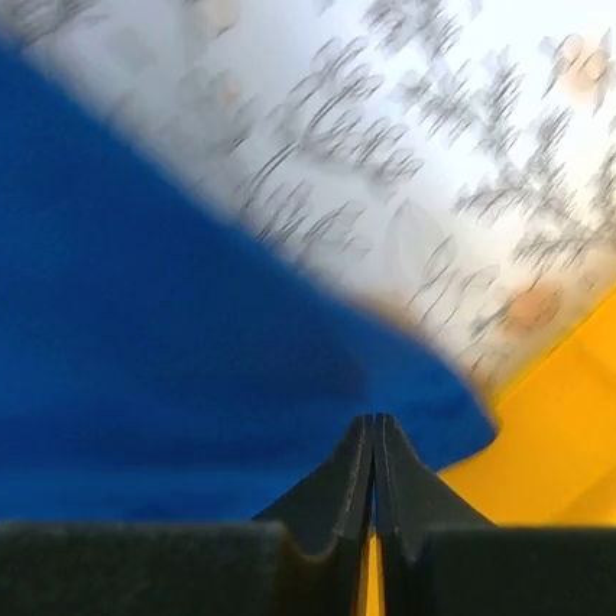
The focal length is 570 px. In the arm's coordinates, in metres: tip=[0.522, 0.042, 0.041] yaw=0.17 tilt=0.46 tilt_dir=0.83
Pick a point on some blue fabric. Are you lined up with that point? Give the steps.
Blue fabric: pixel (123, 360)
Going straight down, the gripper lands at: (357, 397)
Offset right in the image ≈ -0.056 m
Offset up in the image ≈ 0.025 m
Image right, in the arm's axes = (cos(yaw), sin(yaw)) = (cos(0.17), sin(0.17)) = (0.986, 0.169)
Image up, in the arm's axes = (-sin(yaw), cos(yaw)) = (-0.169, 0.986)
Move = offset right · image right + offset up · image up = -0.056 · (0.986, 0.169) + 0.025 · (-0.169, 0.986) = (-0.059, 0.015) m
Target = tip + move = (0.522, 0.042) + (-0.059, 0.015) = (0.463, 0.057) m
Length of the move = √((-0.059)² + 0.015²) = 0.061 m
Lined up (within 0.02 m)? 0.061 ≥ 0.02, so no
